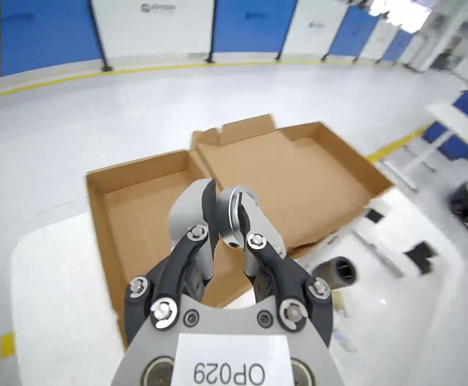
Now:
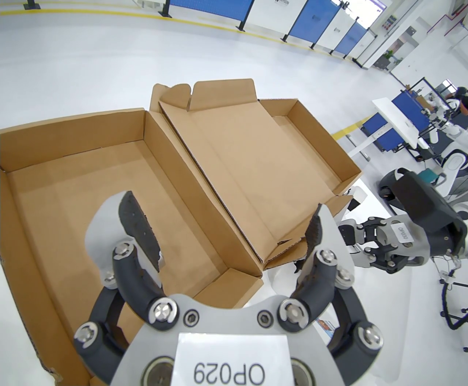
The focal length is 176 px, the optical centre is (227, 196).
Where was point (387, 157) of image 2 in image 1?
[458, 166]
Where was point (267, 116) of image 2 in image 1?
[286, 141]
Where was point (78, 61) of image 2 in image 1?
[144, 110]
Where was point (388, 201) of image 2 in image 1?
[463, 219]
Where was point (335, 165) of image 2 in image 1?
[366, 179]
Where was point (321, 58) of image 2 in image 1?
[367, 69]
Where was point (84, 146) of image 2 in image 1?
[147, 177]
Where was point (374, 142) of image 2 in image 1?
[439, 151]
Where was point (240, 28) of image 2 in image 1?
[278, 59]
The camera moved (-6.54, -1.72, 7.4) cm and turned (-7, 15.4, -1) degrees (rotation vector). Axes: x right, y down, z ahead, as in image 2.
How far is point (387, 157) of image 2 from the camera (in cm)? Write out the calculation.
Match in image 1: (458, 166)
Lens distortion: too large to triangulate
Estimated depth ~ 281.7 cm
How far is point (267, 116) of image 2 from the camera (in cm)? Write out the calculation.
Match in image 1: (286, 141)
Lens distortion: small
With the camera's turn undone = (286, 141) rotated by (7, -15.4, 1) degrees = (239, 121)
Disparity in x = 239 - 267 = -28 px
Pixels from centre = 239 - 227 = 12 px
Depth = (focal length * move right - pixels from centre * move ahead) / disparity = (176 * (-6.54) - 12 * 7.4) / (-28) = (-1151.04 - 88.8) / (-28) = -1239.84 / (-28) = 44.3 cm
